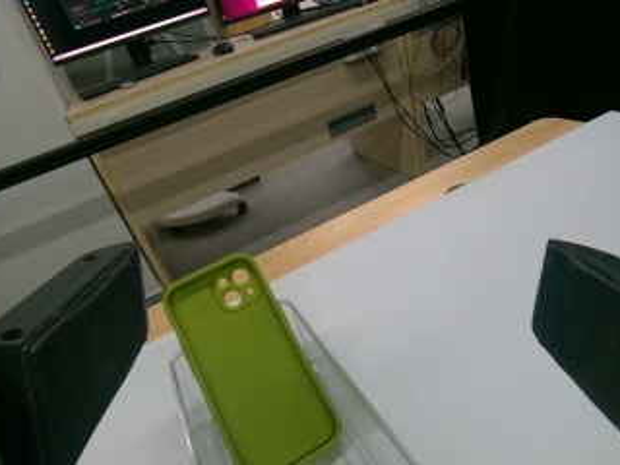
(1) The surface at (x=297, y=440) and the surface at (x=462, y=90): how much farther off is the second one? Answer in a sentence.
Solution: From the camera, the surface at (x=462, y=90) is more distant than the surface at (x=297, y=440) by 56.5 inches.
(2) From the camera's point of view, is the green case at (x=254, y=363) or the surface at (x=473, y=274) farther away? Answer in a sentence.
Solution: Between the surface at (x=473, y=274) and the green case at (x=254, y=363), the object deeper in the scene is the surface at (x=473, y=274).
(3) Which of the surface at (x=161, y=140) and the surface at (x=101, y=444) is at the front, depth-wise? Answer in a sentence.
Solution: Between the surface at (x=161, y=140) and the surface at (x=101, y=444), the one closer to the camera is the surface at (x=101, y=444).
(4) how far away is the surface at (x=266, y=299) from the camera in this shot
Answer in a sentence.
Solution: The picture puts the surface at (x=266, y=299) at a depth of 12.6 inches.
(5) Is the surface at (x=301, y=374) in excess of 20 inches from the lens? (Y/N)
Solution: N
